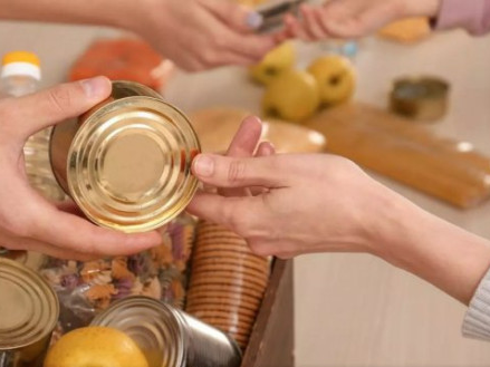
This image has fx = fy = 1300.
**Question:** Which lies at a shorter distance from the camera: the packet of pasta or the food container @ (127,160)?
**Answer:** food container

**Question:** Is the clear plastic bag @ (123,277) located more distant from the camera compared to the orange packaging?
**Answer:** no

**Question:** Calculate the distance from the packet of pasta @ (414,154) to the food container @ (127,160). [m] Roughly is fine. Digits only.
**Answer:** 0.5

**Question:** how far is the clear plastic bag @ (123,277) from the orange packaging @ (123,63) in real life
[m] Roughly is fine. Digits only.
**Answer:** 0.5

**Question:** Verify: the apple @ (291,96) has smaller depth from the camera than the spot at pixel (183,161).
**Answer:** no

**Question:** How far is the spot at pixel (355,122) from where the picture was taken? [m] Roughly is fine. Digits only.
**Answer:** 1.4

